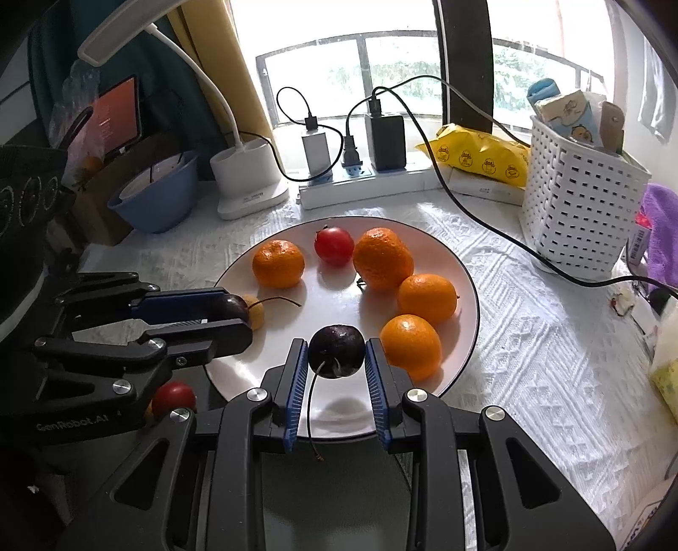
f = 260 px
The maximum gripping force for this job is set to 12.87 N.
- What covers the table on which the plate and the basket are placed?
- A white textured tablecloth
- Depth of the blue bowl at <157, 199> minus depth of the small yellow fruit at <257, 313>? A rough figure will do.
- about 11 cm
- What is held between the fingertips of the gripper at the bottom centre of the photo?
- A dark cherry with a stem
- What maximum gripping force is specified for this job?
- 12.87 N
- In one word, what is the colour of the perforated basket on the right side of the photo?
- White
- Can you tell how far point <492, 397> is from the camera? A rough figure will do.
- about 12 cm
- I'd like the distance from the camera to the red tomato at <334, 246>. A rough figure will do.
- about 20 cm
